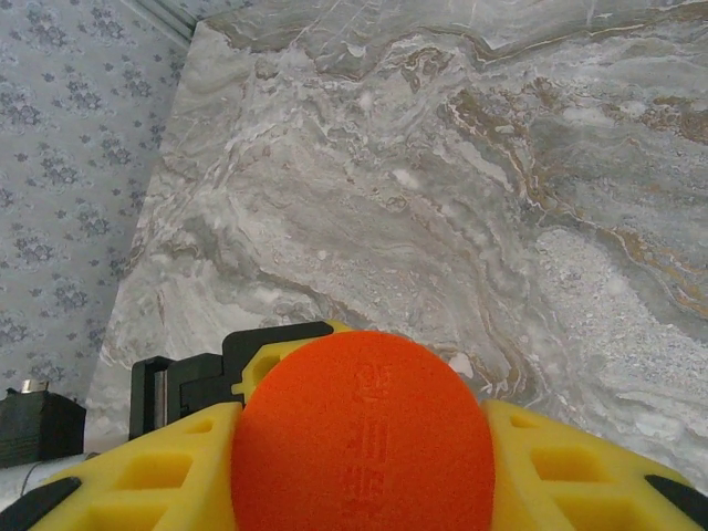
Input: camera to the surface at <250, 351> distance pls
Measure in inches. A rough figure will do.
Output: 6
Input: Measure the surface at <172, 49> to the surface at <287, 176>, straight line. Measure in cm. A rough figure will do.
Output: 41
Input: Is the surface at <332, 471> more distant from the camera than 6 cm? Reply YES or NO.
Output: YES
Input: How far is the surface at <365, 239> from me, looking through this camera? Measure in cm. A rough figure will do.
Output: 42
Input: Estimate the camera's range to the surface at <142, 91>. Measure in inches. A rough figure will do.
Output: 27
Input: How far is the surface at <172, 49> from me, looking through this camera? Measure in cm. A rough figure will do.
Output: 72
